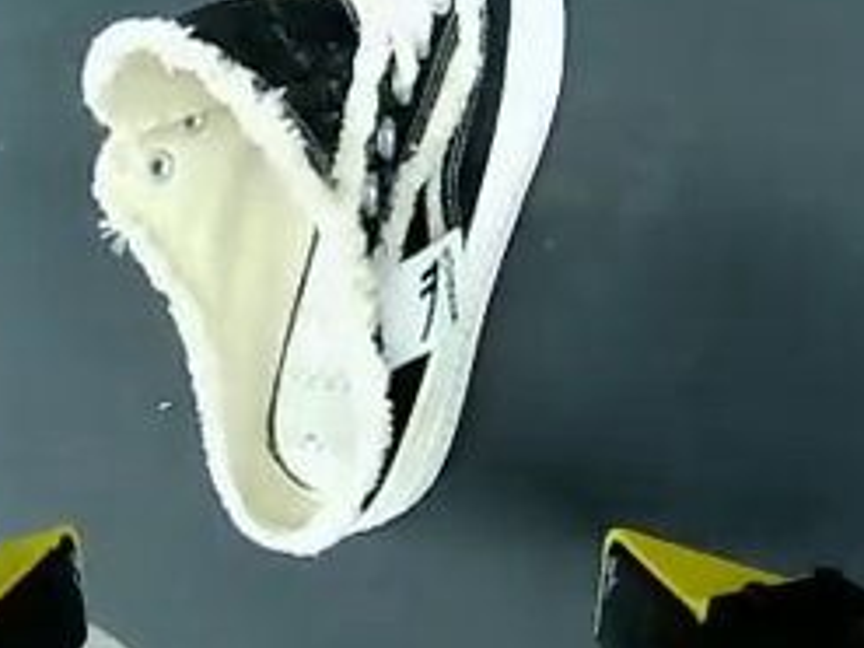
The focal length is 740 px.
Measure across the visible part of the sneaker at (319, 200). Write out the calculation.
True size ≈ 14.8 cm
Endpoints: (149, 272), (556, 102)
Size in the image = √((556 − 149)² + (272 − 102)²) = 441 px
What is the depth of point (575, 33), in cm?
25.0
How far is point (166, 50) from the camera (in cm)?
16.0
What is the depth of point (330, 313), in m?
0.20
